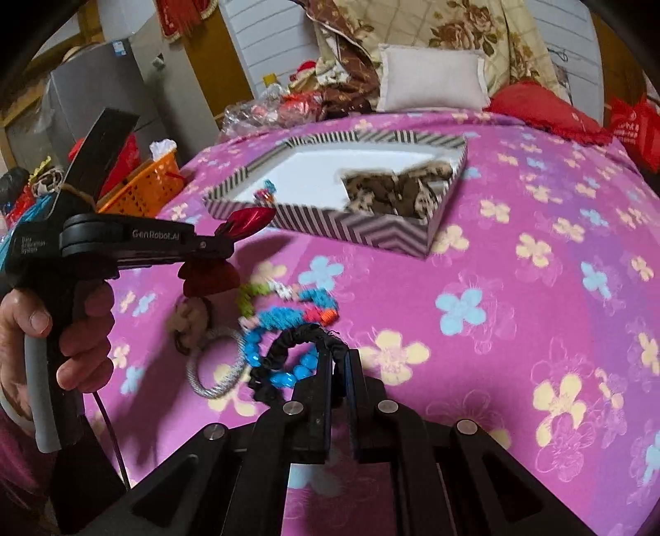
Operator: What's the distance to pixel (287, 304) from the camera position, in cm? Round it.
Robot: 20
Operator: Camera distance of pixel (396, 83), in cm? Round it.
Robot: 66
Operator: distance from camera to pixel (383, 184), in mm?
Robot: 227
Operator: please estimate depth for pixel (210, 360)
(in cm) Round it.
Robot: 18
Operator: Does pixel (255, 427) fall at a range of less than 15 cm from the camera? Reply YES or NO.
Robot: YES
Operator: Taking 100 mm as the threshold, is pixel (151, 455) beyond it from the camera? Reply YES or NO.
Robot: YES
